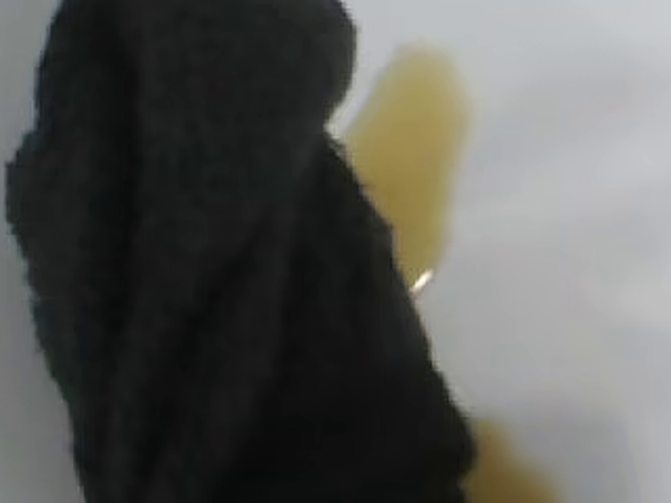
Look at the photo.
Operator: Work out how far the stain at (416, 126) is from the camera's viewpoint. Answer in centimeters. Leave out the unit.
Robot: 14.0
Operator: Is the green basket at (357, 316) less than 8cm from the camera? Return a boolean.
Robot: green basket not found
